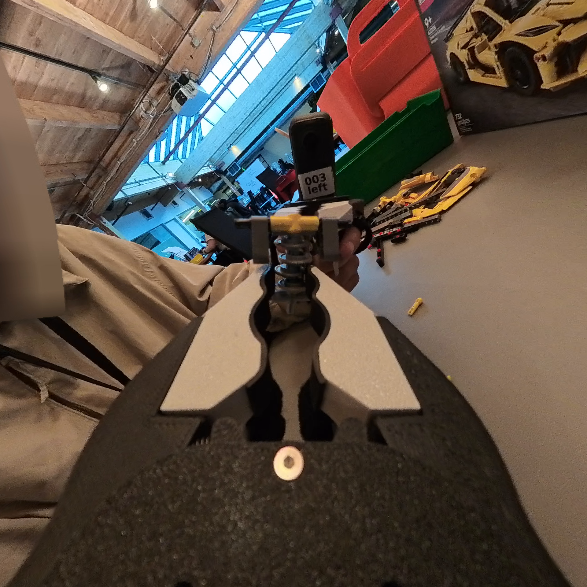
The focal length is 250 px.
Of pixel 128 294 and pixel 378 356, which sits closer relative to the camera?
pixel 378 356

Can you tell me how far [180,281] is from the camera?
0.438 m

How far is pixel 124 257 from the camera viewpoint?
0.412m

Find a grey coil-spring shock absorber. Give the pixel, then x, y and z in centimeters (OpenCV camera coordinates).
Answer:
(292, 257), at (-0.1, -1.9, 13.2)

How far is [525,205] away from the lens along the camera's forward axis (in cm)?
26.0

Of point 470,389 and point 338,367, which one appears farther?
point 470,389

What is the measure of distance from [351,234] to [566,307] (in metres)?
0.160

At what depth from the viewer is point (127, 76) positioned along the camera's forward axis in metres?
3.835

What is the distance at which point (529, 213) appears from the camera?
24.9cm

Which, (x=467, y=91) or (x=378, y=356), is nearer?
(x=378, y=356)

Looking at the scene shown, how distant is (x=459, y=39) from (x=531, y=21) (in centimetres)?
12.0

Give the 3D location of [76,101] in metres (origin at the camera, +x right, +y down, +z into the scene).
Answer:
(-3.143, -2.771, 3.563)

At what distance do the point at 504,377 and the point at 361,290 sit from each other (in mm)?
202

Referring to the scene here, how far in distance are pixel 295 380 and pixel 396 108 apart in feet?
2.461

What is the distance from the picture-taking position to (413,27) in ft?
1.889

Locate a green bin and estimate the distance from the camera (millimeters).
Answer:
(397,149), 521 millimeters

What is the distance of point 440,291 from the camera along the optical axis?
254 mm

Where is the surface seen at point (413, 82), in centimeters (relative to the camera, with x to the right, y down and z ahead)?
(30.6, -54.0, 63.0)

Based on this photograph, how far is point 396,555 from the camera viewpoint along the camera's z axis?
39mm

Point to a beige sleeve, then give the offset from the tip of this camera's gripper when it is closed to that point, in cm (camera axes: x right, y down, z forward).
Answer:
(127,286), offset (-25.8, 0.3, 23.1)

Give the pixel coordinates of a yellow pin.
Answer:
(414,306)
